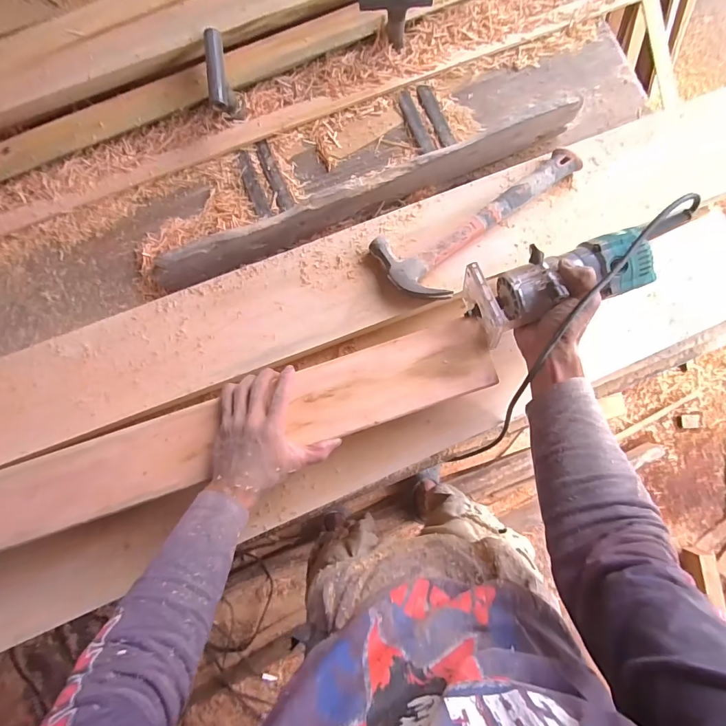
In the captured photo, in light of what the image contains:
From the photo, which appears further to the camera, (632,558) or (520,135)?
(520,135)

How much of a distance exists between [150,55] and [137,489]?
0.611m

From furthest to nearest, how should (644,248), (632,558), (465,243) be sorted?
(465,243), (644,248), (632,558)

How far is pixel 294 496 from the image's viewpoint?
56.4cm

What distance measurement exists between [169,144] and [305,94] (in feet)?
0.792

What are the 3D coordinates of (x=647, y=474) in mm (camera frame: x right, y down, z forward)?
(1029, 401, 1432)

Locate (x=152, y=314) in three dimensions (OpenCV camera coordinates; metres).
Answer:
(-0.313, -0.072, 0.589)

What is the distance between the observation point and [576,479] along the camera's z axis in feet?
1.289

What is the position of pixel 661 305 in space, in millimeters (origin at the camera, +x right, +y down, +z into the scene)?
(429, -83, 571)

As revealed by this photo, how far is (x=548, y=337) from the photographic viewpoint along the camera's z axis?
18.47 inches

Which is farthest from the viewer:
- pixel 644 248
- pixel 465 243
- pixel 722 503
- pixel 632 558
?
pixel 722 503

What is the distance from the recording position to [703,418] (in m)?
1.410

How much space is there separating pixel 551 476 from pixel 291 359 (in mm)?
360

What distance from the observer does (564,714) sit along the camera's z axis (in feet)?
0.795

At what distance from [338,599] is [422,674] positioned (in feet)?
0.602

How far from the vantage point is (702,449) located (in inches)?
54.99

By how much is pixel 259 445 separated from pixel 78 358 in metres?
0.345

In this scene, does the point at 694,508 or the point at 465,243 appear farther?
the point at 694,508

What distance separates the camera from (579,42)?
67.5 cm

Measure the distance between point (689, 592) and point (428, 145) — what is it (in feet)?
2.134

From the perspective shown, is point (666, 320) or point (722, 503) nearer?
point (666, 320)

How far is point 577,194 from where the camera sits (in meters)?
0.593

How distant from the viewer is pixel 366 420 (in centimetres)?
50.0
